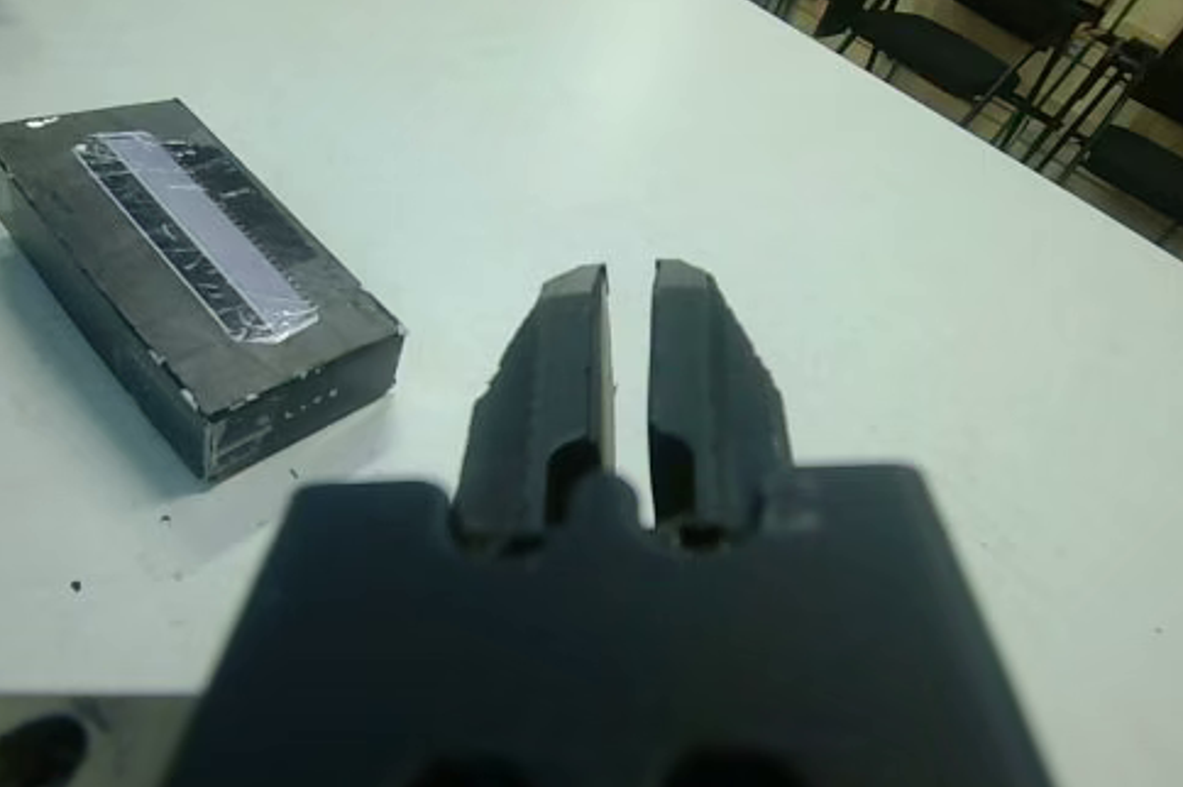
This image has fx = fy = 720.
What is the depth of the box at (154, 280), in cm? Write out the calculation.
Real size ≈ 6.3 cm
Opposite edges: (83, 337), (269, 190)
Size in the image = sqrt((269 - 83)^2 + (337 - 190)^2) = 237 px
Depth = focal length * real size / size in the image = 720 * 6.3 / 237 = 19.1 cm
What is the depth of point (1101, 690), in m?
0.22
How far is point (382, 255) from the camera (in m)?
0.26
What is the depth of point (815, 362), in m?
0.29
